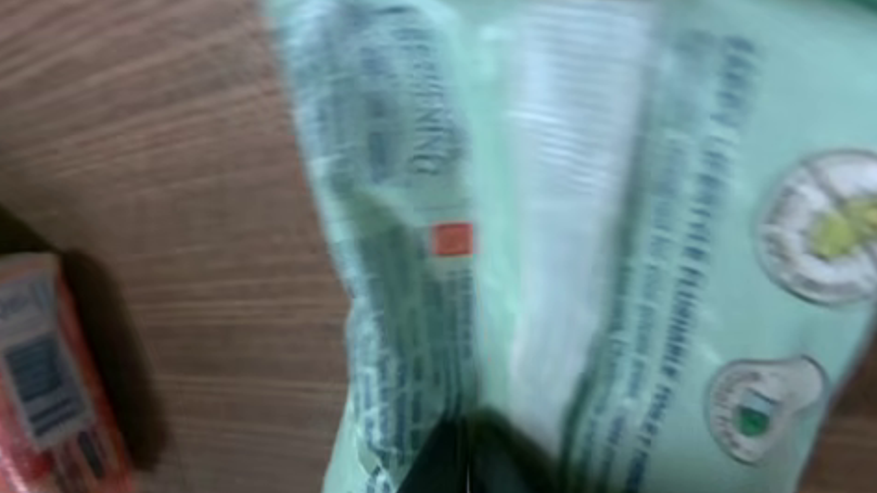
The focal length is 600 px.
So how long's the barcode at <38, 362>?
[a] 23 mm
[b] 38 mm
a
